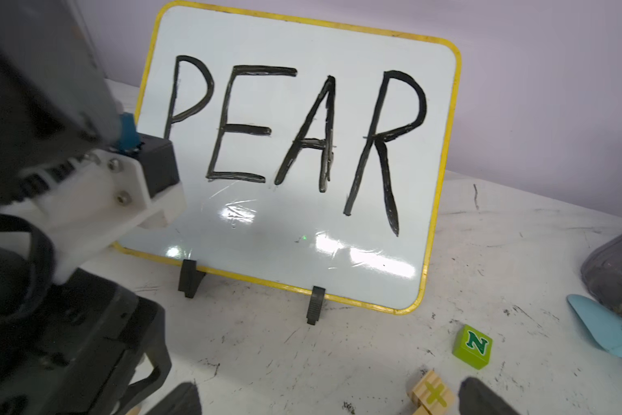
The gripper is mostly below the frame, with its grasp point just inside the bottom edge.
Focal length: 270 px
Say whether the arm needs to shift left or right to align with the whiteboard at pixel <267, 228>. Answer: left
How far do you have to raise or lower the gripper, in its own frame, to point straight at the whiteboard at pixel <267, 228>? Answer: down 3.5 cm
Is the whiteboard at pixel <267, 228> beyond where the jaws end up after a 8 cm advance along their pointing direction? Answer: yes
